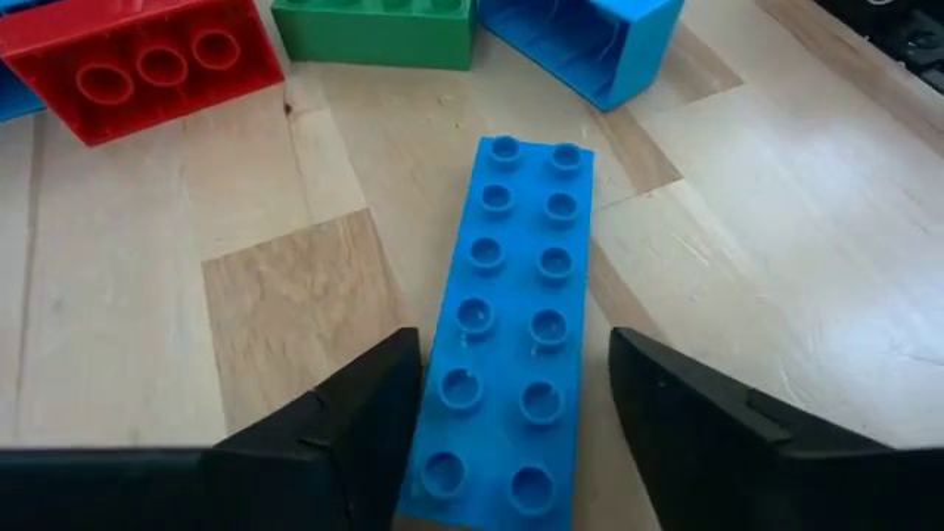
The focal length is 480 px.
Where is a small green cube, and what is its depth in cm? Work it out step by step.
Pixel: (369, 31)
Opposite edges: (280, 34), (474, 34)
Apparent size = 474 − 280 = 194 px
Actual size ≈ 6.3 cm
Distance = focal length × actual size ÷ apparent size = 480 × 6.3 ÷ 194 = 15.6 cm
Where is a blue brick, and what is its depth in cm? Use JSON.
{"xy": [493, 455], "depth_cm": 8.8}
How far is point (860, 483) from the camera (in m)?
0.04
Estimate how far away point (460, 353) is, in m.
0.10
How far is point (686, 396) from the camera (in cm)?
7.4
